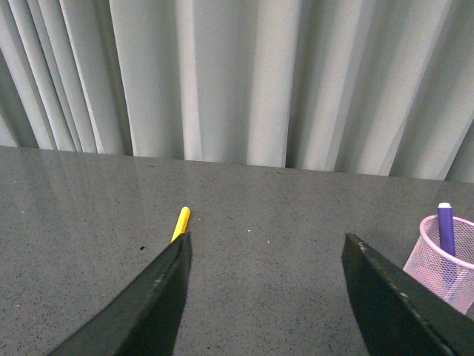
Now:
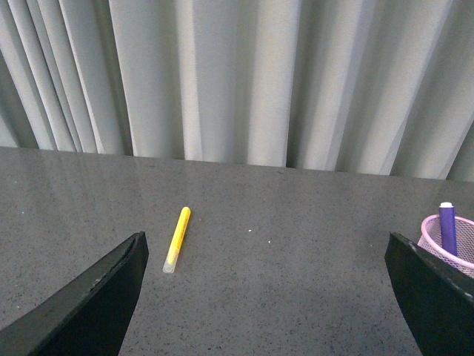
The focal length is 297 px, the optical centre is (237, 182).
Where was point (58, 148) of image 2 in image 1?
[58, 148]
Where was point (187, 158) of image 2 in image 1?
[186, 158]
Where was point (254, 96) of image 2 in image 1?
[254, 96]
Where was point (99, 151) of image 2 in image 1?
[99, 151]
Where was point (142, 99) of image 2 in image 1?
[142, 99]
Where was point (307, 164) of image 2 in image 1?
[306, 164]
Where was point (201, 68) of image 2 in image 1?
[201, 68]
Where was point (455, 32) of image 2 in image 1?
[453, 33]
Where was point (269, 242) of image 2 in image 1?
[268, 242]
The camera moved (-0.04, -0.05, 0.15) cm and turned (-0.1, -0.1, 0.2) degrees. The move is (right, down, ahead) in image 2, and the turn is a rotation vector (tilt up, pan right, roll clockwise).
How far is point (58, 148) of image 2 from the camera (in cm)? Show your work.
In image 1: (58, 148)
Lens distortion: small
With the camera's turn undone = (58, 148) rotated by (0.1, 0.1, -0.2) degrees = (59, 148)
Shift in x = 59 − 58 = 1 px, too small to triangulate
Depth ≈ 70.6 cm
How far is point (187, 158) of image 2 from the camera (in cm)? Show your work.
In image 1: (186, 158)
Lens distortion: small
With the camera's turn undone = (186, 158) rotated by (0.1, 0.1, -0.2) degrees = (186, 158)
Shift in x = 186 − 187 = -1 px, too small to triangulate
Depth ≈ 70.7 cm
